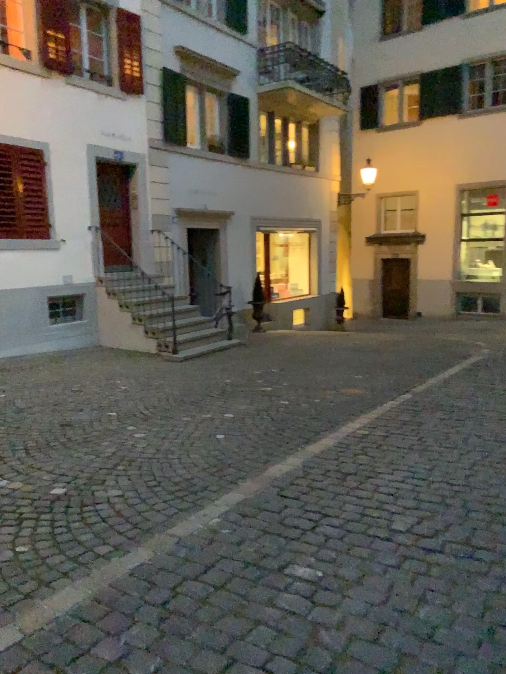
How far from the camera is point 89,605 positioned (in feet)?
7.77

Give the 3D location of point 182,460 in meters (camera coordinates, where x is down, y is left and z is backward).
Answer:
(1.00, 0.54, -4.25)

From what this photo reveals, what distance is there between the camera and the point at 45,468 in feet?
13.1

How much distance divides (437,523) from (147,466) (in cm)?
207

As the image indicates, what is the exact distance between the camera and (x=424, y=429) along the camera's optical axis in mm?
4980

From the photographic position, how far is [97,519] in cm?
320

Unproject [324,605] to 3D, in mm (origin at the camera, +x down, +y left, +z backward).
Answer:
(1169, -306, -2350)

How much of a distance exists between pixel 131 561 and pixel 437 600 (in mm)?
1431

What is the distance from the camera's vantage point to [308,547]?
286 centimetres

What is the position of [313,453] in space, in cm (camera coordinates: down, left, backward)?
(98, -49, -443)

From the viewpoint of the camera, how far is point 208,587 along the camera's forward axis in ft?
8.20

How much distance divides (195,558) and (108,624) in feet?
1.96

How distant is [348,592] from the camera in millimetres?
2441

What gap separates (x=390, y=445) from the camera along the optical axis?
457 centimetres

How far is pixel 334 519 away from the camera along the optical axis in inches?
126
